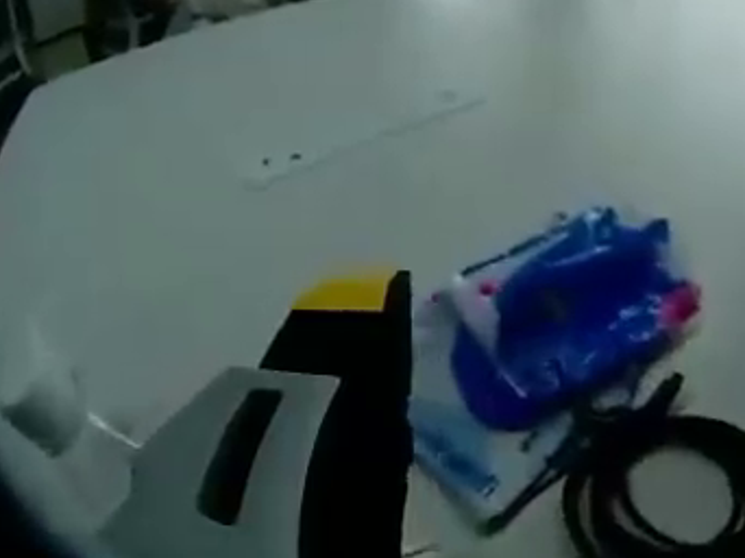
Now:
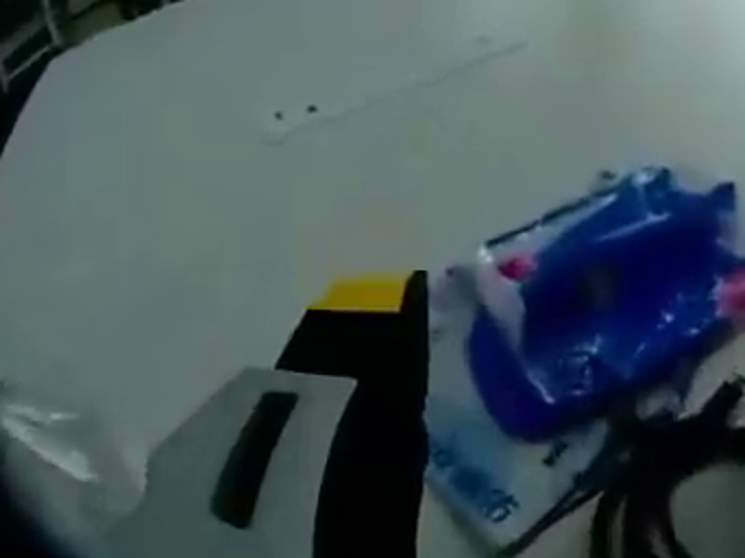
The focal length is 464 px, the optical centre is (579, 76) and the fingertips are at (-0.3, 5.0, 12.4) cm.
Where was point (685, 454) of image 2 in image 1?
[636, 441]
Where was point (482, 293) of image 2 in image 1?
[462, 311]
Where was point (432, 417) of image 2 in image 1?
[417, 415]
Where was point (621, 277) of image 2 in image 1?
[574, 298]
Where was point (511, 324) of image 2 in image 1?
[487, 334]
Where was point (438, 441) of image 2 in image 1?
[427, 432]
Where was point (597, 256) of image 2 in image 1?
[554, 278]
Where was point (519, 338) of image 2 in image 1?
[494, 345]
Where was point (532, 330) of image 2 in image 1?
[505, 338]
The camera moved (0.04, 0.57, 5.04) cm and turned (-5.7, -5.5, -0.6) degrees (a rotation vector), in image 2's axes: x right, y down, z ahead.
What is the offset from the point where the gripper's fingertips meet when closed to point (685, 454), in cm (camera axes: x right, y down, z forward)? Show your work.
Match in image 1: (636, 441)
Lens distortion: too large to triangulate
Depth by eye ~ 14.3 cm
Right of the camera ~ 4.4 cm
Down from the camera ~ 15.9 cm
From the fingertips = (right, down, depth) - fingertips = (4.4, 15.9, 14.3) - (-0.3, 5.0, 12.4) = (4.7, 10.9, 1.9) cm
Between the fingers? no
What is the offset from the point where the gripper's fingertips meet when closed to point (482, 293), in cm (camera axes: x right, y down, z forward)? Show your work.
Match in image 1: (462, 311)
Lens distortion: too large to triangulate
Depth by eye ~ 21.6 cm
Right of the camera ~ -5.0 cm
Down from the camera ~ 11.1 cm
From the fingertips = (right, down, depth) - fingertips = (-5.0, 11.1, 21.6) - (-0.3, 5.0, 12.4) = (-4.7, 6.1, 9.2) cm
Between the fingers? no
